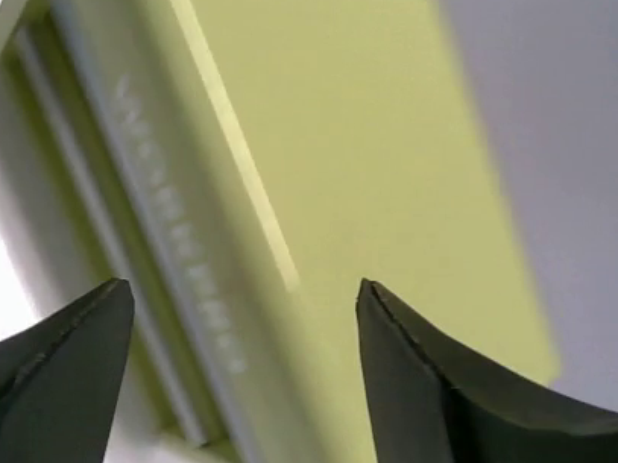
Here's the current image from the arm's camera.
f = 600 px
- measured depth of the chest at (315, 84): 22.8 cm
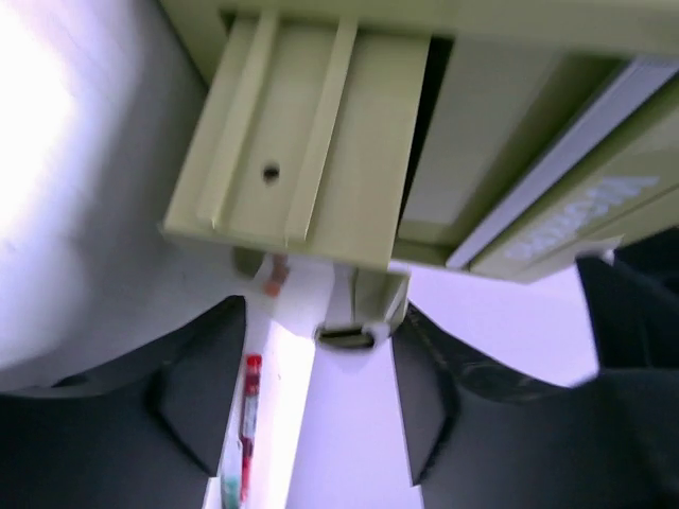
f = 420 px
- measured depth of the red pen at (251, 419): 28.2 cm
